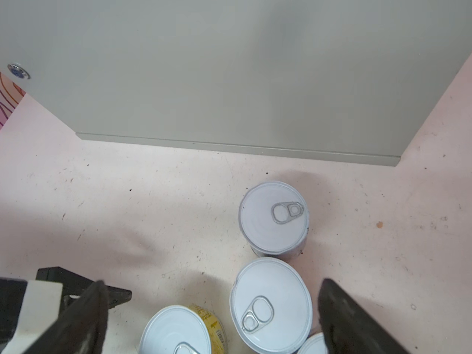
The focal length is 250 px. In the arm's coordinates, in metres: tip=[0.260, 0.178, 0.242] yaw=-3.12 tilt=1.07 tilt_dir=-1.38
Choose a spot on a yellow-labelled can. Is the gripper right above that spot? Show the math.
Yellow-labelled can: at (217, 336)
Where the gripper would land: (260, 310)
Error right in the picture ≈ -0.048 m
Error up in the picture ≈ -0.019 m
Picture right, in the arm's axes = (cos(yaw), sin(yaw)) = (cos(-3.12), sin(-3.12)) = (-1.000, -0.022)
Picture up, in the arm's axes = (-sin(yaw), cos(yaw)) = (0.022, -1.000)
Move = error right · picture right + error up · picture up = -0.048 · (-1.000, -0.022) + (-0.019) · (0.022, -1.000) = (0.048, 0.020) m
Goal = tip + move = (0.260, 0.178) + (0.048, 0.020) = (0.308, 0.198) m
Distance to move = √(0.048² + 0.020²) = 0.052 m
Lined up (within 0.02 m)? 0.052 ≥ 0.02, so no
